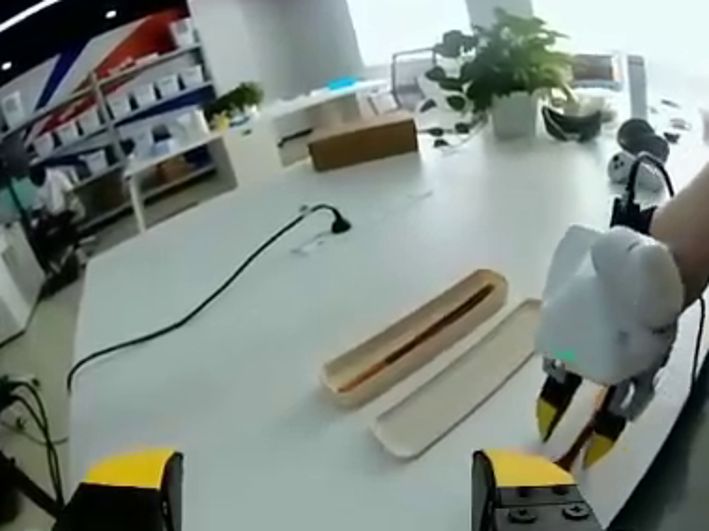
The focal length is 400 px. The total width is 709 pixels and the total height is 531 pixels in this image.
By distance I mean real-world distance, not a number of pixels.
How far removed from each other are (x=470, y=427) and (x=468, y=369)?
7.0 centimetres

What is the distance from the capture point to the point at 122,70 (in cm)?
434.6

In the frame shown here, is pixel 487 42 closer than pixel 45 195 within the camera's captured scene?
Yes

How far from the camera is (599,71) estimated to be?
158.0 cm

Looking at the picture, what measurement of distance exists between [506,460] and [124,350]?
0.60m

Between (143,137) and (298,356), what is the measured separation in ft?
17.38

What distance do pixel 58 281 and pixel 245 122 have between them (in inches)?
102.78

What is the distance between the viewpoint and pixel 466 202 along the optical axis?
27.75 inches

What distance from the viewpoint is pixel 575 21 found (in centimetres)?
193.0

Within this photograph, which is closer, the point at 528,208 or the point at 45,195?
the point at 528,208

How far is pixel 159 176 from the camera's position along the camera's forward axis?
4.68 meters

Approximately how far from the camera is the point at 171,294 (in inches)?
26.20

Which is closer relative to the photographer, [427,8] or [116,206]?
[427,8]

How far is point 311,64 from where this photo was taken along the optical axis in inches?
198.65

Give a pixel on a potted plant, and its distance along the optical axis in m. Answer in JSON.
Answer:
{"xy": [506, 64], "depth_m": 0.891}

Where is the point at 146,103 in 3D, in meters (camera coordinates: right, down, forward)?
(-2.744, -2.178, 4.446)

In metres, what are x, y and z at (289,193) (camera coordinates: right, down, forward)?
(-0.166, -0.183, 0.985)

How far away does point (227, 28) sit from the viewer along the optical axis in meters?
4.71
